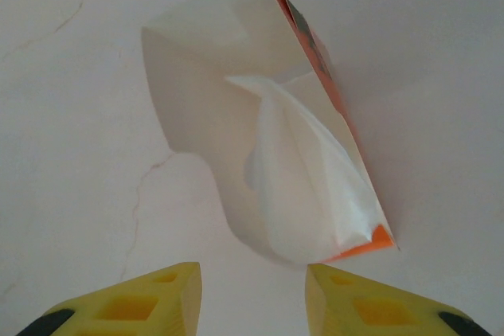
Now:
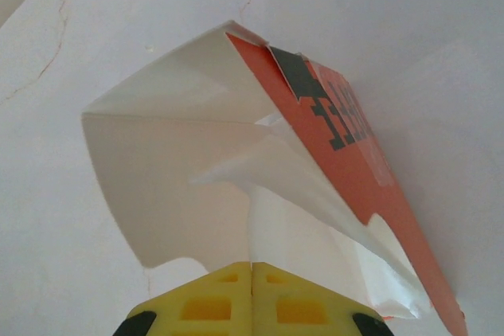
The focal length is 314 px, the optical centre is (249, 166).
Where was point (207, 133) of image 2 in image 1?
[219, 77]
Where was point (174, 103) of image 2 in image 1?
[205, 38]
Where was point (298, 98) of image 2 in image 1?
[301, 33]
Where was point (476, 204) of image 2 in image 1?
[419, 169]
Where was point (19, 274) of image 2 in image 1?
[6, 213]
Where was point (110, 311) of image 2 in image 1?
[94, 250]
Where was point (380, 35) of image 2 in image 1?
[361, 30]
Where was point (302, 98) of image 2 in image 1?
[303, 35]
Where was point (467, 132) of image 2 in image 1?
[418, 112]
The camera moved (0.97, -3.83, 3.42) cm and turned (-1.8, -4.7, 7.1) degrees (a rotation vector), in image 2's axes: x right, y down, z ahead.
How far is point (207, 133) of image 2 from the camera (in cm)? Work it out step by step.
Match in image 1: (219, 77)
Lens distortion: small
Corrected for the turn = (219, 77) rotated by (1.8, 4.7, -7.1) degrees = (233, 70)
Disparity in y = 70 - 133 = -63 px
Pixels from centre = 70 - 166 = -96 px
Depth = (focal length × move down - pixels from centre × move ahead) / disparity = (314 × (-3.83) - (-96) × 3.42) / (-63) = (-1202.62 - (-328.32)) / (-63) = -874.3 / (-63) = 13.9 cm
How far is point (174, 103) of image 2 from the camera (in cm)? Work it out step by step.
Match in image 1: (205, 38)
Lens distortion: small
Corrected for the turn = (205, 38) rotated by (1.8, 4.7, -7.1) degrees = (214, 33)
Disparity in y = 33 - 103 = -70 px
Pixels from centre = 33 - 166 = -133 px
Depth = (focal length × move down - pixels from centre × move ahead) / disparity = (314 × (-3.83) - (-133) × 3.42) / (-70) = (-1202.62 - (-454.86)) / (-70) = -747.76 / (-70) = 10.7 cm
